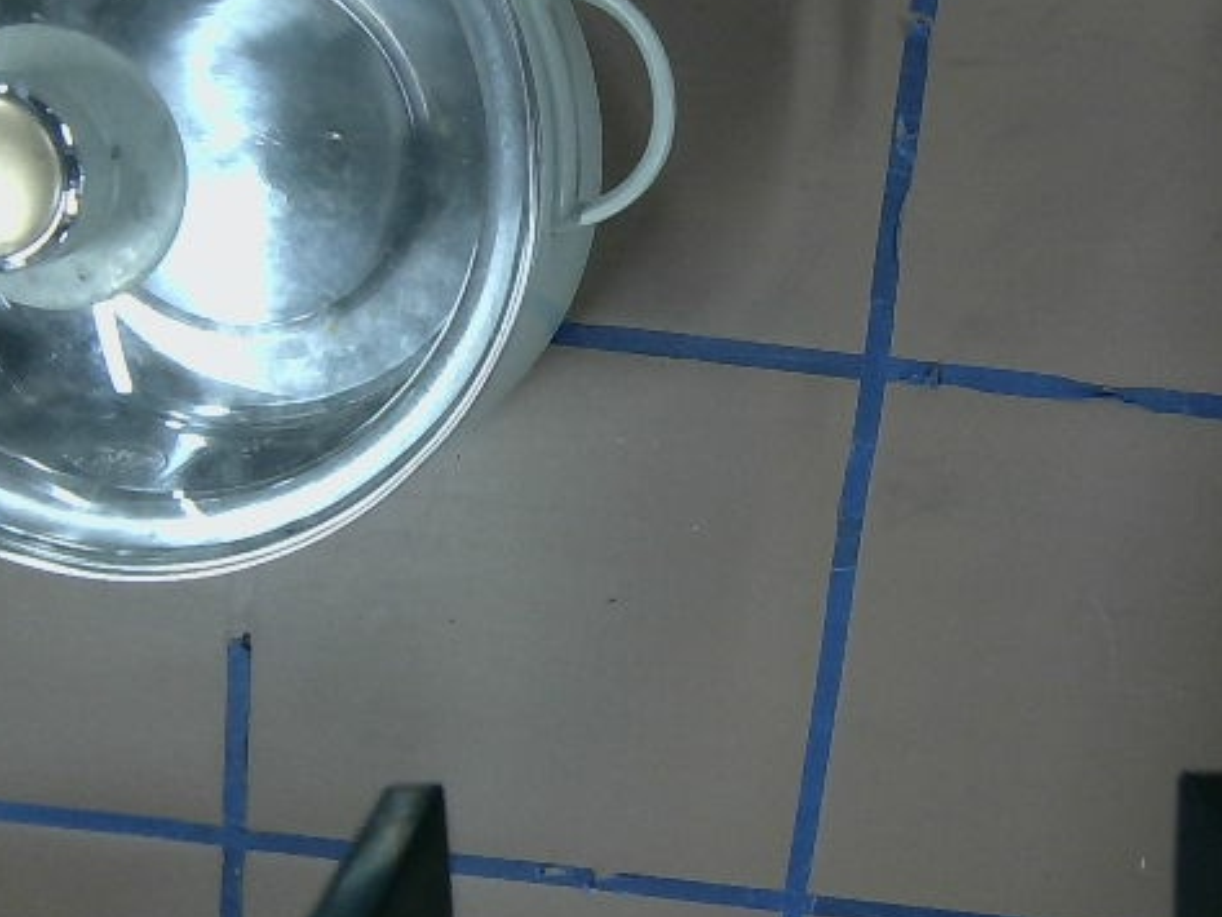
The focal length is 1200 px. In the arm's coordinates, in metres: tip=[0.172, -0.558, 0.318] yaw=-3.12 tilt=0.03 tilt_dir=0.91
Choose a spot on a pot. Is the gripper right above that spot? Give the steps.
Pot: pixel (241, 112)
Spot straight below the gripper: (764, 408)
Gap right in the picture ≈ -0.171 m
Gap up in the picture ≈ 0.115 m
Picture right, in the arm's axes = (cos(yaw), sin(yaw)) = (cos(-3.12), sin(-3.12)) = (-1.000, -0.022)
Picture up, in the arm's axes = (-sin(yaw), cos(yaw)) = (0.022, -1.000)
Move = gap right · picture right + gap up · picture up = -0.171 · (-1.000, -0.022) + 0.115 · (0.022, -1.000) = (0.174, -0.111) m
Target = tip + move = (0.172, -0.558) + (0.174, -0.111) = (0.346, -0.669) m
Distance to move = √(0.174² + (-0.111)²) = 0.206 m
Lined up (within 0.02 m)? 0.206 ≥ 0.02, so no
